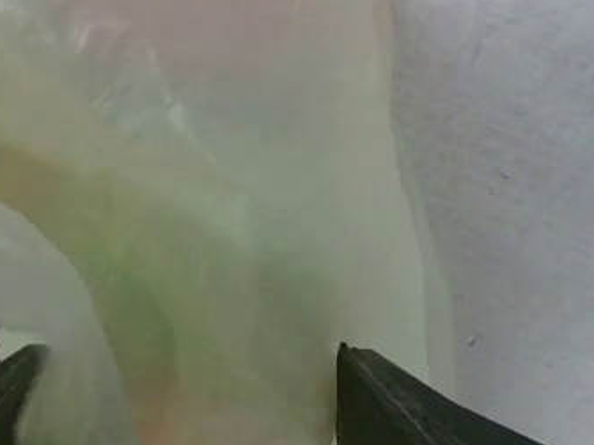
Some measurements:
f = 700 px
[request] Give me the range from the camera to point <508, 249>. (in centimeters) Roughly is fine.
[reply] 23 cm
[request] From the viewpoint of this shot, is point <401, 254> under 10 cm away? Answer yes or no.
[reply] No
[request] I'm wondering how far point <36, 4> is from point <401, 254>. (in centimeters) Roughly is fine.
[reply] 14 cm
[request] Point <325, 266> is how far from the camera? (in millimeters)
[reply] 209 mm
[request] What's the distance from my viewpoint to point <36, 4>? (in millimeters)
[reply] 222 mm
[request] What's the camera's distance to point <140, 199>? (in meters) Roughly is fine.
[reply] 0.21 m
